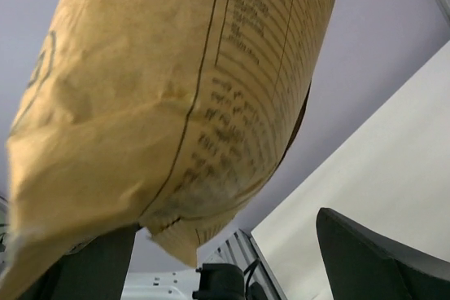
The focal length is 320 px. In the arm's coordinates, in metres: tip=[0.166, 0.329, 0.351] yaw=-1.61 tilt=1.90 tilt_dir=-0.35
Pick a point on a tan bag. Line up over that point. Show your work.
Tan bag: at (173, 42)
Going straight down, the gripper lands: below the image
Offset right in the image: about 0.044 m
Offset up in the image: about -0.051 m (measured parallel to the ground, though from here the point appears above the landing spot)
Image right, in the arm's axes = (cos(yaw), sin(yaw)) = (cos(-1.61), sin(-1.61)) = (-0.039, -0.999)
Image up, in the arm's axes = (-sin(yaw), cos(yaw)) = (0.999, -0.039)
Move = offset right * image right + offset up * image up = 0.044 * (-0.039, -0.999) + (-0.051) * (0.999, -0.039) = (-0.053, -0.042) m
Target = tip + move = (0.166, 0.329) + (-0.053, -0.042) = (0.113, 0.287) m
Distance to move = sqrt((-0.053)^2 + (-0.042)^2) = 0.068 m
Already lined up (within 0.02 m)? 0.068 >= 0.02, so no
